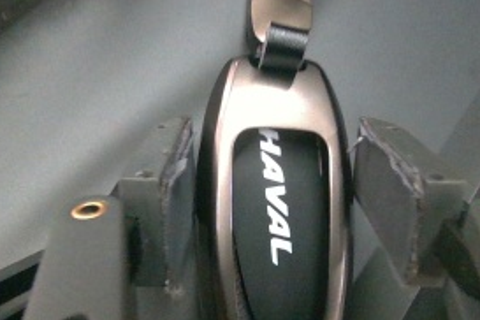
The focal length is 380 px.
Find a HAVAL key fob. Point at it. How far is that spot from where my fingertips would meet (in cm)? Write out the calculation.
Where the fingertips would meet: pixel (268, 136), depth ≈ 10.8 cm
HAVAL key fob: pixel (273, 167), depth ≈ 9.5 cm
Ahead = object depth - fingertip depth = 9.5 - 10.8 = -1.3 cm
Right of the fingertips ≈ 0.1 cm
Down from the fingertips ≈ 0.8 cm
Total distance = sqrt(ahead^2 + right^2 + down^2) = sqrt((-1.3)^2 + 0.1^2 + 0.8^2) = 1.5 cm
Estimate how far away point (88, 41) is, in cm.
12.1
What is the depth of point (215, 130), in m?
0.091
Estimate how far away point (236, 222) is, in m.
0.091
